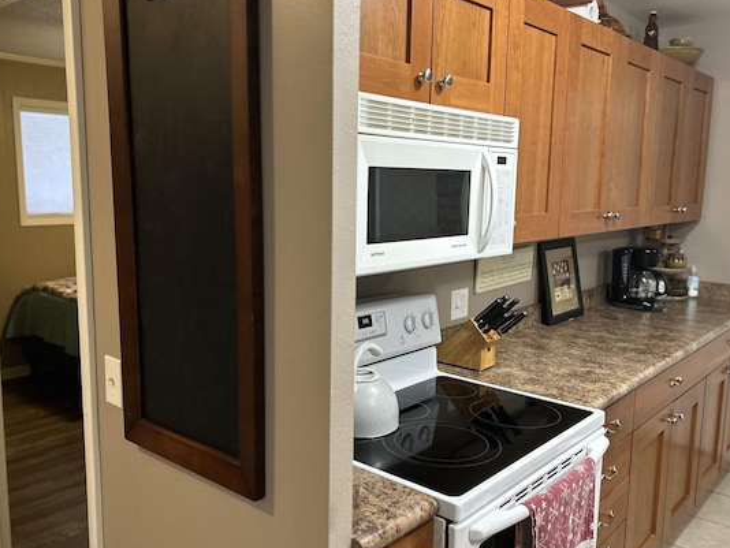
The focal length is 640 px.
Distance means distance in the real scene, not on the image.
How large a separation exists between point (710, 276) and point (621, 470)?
6.65ft

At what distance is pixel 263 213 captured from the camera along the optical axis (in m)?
1.05

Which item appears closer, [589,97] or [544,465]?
[544,465]

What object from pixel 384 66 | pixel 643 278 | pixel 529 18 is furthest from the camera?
pixel 643 278

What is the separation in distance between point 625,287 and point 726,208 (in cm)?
83

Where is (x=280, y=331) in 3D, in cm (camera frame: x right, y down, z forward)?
(-14, 10, 106)

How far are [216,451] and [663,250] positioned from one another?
123 inches

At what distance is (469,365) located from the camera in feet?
7.25

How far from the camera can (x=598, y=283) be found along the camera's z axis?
346 centimetres

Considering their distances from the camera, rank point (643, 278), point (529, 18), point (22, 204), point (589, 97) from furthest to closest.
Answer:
point (22, 204) > point (643, 278) > point (589, 97) > point (529, 18)

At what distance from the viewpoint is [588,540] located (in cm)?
172

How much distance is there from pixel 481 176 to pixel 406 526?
982 mm

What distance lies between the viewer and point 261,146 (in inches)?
40.8

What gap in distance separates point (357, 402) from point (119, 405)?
1.82 ft

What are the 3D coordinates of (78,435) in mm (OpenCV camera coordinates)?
(-1767, 995, 3909)

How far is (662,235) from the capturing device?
3619mm

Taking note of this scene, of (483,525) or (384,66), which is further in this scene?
(384,66)

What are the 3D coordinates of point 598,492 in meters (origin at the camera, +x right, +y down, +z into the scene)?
(0.65, 0.61, 1.79)

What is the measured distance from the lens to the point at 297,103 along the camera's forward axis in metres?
0.98

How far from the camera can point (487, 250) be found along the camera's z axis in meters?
1.88

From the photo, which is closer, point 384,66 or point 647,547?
point 384,66

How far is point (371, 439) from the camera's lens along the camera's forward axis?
1586 millimetres

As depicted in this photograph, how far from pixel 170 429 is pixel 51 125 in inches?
182
